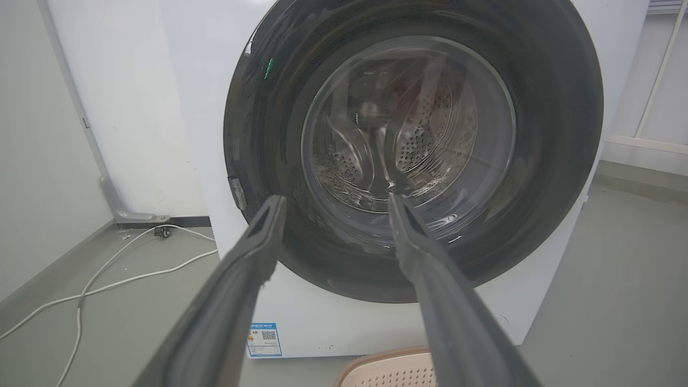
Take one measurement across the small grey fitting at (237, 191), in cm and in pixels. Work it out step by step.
Actual size ≈ 4.7 cm
Opposite edges: (233, 177), (244, 210)
Apparent size = √((244 − 233)² + (210 − 177)²) = 35 px
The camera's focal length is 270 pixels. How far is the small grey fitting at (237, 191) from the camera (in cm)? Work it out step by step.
Depth = focal length × actual size / apparent size = 270 × 4.7 / 35 = 36.3 cm
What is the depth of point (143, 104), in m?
0.878
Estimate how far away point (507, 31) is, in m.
0.289
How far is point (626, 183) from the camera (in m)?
1.266
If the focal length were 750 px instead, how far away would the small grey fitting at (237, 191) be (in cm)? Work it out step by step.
Depth = focal length × actual size / apparent size = 750 × 4.7 / 35 = 100.7 cm
